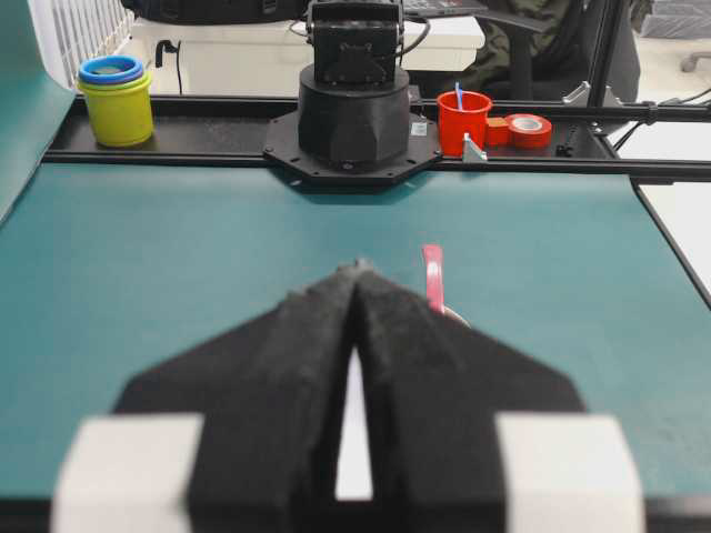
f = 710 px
Input: Distance of the surface at (540,181) from the lens? (in cm)
Output: 76.6
Input: Give the pixel coordinates of a handle.
Output: (431,277)
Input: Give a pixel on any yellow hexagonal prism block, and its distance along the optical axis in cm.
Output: No yellow hexagonal prism block in view.
Input: So how far away from us is the surface at (202,200) in this picture? (in cm)
Output: 72.0
